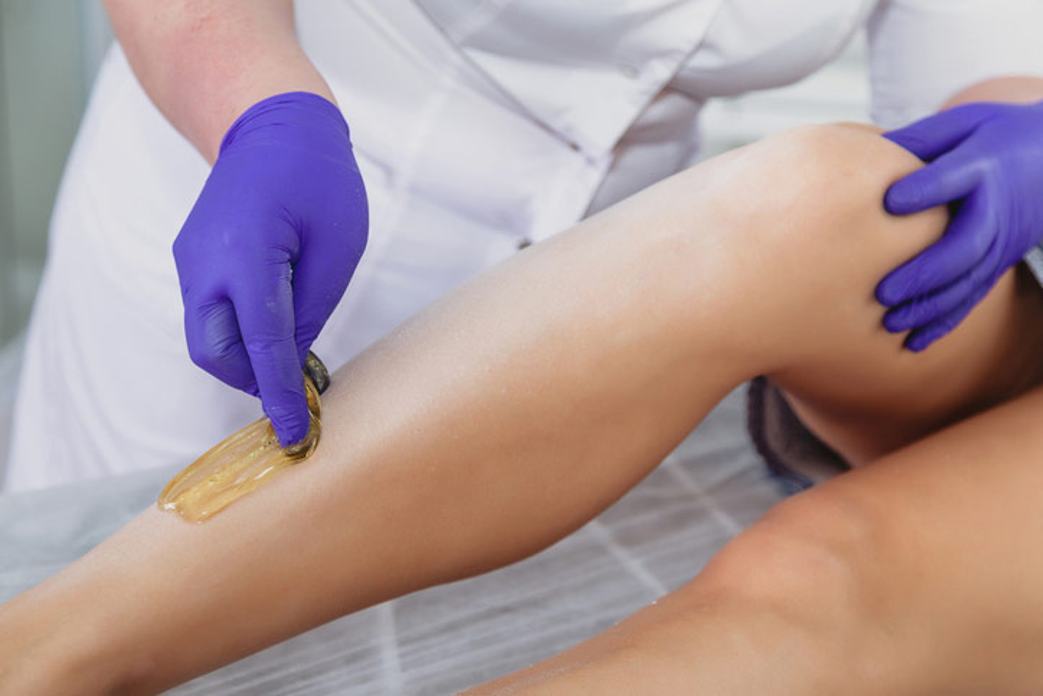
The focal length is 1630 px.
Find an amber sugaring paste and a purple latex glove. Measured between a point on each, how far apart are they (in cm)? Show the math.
Amber sugaring paste: at (244, 460), depth ≈ 79.0 cm
Purple latex glove: at (272, 251), depth ≈ 78.7 cm
Offset across the image ≈ 10.2 cm
Depth offset = 79.0 - 78.7 = 0.3 cm
Total distance = sqrt(offset across the image^2 + depth offset^2) = sqrt(10.2^2 + 0.3^2) = 10.2 cm
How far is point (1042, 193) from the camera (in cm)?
93.5
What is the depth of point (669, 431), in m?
0.85
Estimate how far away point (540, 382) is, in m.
0.80
